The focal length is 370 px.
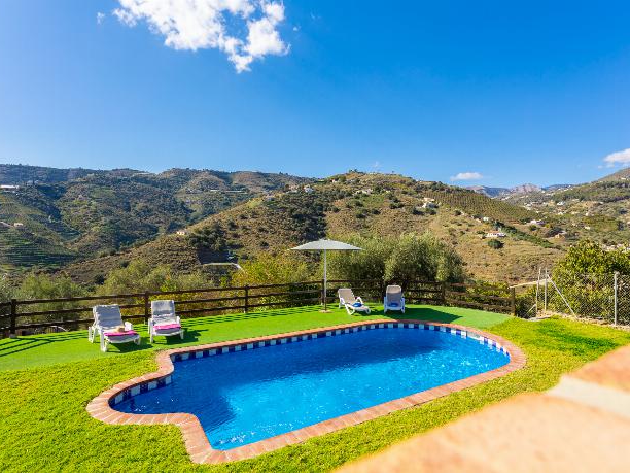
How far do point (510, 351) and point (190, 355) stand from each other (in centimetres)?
712

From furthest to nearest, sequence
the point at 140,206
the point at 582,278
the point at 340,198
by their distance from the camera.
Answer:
the point at 140,206
the point at 340,198
the point at 582,278

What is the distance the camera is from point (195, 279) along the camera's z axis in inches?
992

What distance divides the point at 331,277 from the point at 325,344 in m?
6.63

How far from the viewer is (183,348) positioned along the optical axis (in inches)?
328

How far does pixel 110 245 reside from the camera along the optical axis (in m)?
50.6

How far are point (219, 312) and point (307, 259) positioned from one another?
18.2m

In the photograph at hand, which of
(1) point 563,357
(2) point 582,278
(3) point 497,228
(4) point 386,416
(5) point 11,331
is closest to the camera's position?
(4) point 386,416

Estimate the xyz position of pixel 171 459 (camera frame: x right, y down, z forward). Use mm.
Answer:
(-1627, 2522, 4181)

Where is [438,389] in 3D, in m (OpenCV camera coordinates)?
(2.06, 2.55, 6.21)

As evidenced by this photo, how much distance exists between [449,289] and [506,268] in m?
20.2

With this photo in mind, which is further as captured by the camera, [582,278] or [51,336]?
[582,278]

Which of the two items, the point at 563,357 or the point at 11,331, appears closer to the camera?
the point at 563,357

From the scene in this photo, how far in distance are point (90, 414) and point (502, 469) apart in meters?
6.39

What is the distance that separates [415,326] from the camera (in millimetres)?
11079

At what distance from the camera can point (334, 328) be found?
1031 centimetres

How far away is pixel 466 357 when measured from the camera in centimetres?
925

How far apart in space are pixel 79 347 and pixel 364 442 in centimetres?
698

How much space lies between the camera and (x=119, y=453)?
4.29 m

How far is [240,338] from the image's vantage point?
9.28 metres

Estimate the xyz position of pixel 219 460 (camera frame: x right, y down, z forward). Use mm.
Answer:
(-1075, 2524, 4171)

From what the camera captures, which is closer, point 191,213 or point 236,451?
point 236,451

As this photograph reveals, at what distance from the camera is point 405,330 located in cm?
1102
